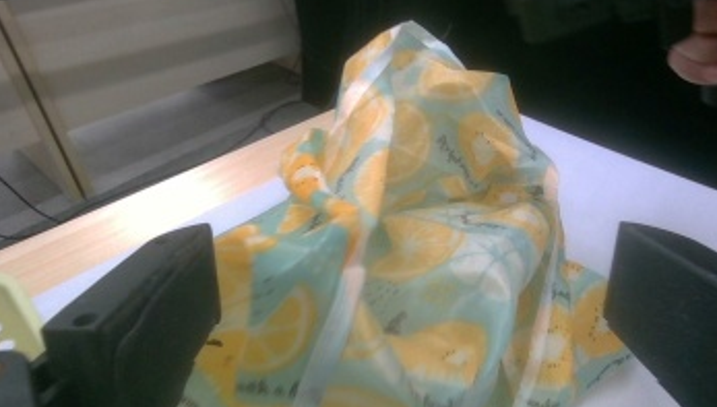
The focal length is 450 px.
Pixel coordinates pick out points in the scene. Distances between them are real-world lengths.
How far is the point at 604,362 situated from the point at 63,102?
1.463 m

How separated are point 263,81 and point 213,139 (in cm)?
50.3

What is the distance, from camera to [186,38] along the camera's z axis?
57.72 inches

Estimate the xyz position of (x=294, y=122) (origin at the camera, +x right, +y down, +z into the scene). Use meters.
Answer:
(-0.265, -0.333, 1.871)

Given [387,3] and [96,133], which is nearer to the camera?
[387,3]

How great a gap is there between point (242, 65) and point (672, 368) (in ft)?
5.727

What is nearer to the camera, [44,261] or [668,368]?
[668,368]

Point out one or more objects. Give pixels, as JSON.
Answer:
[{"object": "cloth", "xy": [416, 267]}]

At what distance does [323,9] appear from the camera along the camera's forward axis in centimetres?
152.5

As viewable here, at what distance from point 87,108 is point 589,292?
1.463m

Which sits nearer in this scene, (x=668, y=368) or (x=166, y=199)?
(x=668, y=368)

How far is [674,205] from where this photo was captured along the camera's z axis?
0.432 meters

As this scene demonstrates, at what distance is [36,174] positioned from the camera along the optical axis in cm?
145.1

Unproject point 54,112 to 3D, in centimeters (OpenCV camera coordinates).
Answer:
(-85.7, -25.6, 127.4)

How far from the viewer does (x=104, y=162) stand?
5.222ft

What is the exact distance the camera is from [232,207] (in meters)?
0.384

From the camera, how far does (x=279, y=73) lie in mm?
2198

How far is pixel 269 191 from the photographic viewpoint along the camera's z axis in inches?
15.95
